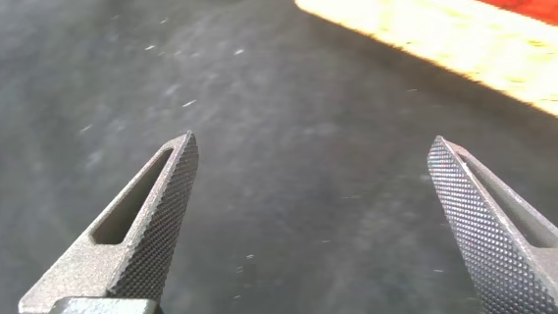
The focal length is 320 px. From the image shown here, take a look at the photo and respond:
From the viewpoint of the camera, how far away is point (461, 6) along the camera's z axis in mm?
202

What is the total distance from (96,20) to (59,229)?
26.5 centimetres

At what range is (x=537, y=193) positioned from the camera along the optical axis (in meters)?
0.208

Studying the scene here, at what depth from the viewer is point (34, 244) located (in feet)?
1.031

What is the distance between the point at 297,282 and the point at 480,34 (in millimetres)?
214

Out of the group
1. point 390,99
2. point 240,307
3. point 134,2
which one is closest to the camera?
point 240,307

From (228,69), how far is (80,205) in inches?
7.74

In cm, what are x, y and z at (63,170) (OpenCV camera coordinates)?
(-22.6, 1.4, 33.7)

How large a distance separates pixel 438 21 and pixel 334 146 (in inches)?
4.64

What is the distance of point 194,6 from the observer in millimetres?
368

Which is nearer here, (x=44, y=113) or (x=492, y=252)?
(x=492, y=252)

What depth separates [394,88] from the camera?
0.864 ft

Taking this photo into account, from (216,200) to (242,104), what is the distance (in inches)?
3.65

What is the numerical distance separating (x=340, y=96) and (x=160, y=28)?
23.4 centimetres

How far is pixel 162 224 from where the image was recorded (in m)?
0.099

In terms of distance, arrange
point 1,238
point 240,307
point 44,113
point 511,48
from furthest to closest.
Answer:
point 44,113 → point 1,238 → point 240,307 → point 511,48

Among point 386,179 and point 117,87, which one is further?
point 117,87

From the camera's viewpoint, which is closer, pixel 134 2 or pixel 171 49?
pixel 171 49

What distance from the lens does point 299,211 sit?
0.251m

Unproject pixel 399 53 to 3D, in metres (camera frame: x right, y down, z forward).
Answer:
(0.105, -0.090, 0.274)

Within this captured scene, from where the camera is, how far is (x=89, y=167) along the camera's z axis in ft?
1.079

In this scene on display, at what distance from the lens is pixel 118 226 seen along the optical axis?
9.2 cm

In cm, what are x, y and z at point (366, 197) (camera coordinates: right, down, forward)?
(6.6, 3.1, 24.0)
